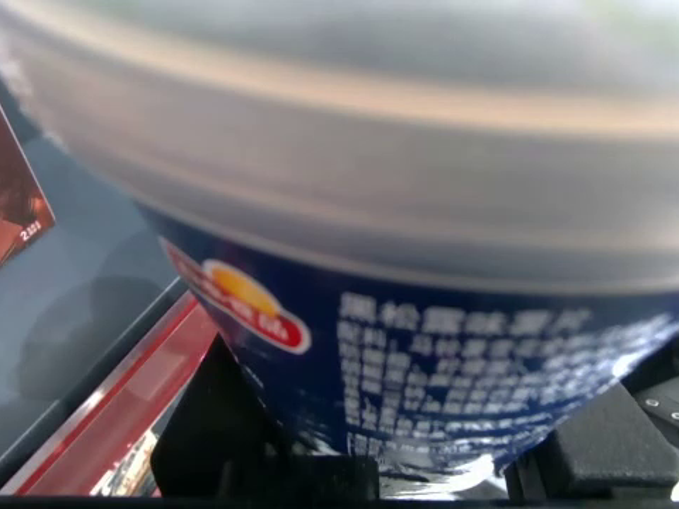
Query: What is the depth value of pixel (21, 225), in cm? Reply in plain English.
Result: The estimated depth of pixel (21, 225) from the camera is 22.3 centimetres.
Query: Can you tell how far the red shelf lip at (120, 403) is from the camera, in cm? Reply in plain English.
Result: The distance from the camera to the red shelf lip at (120, 403) is 22.2 centimetres.
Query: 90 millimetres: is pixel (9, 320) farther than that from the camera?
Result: Yes
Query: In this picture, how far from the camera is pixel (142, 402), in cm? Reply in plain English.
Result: Along the camera's viewing axis, pixel (142, 402) is 23.6 centimetres out.
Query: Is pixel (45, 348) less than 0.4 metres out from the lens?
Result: Yes
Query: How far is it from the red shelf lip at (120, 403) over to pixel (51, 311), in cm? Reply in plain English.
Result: The red shelf lip at (120, 403) and pixel (51, 311) are 5.7 centimetres apart.
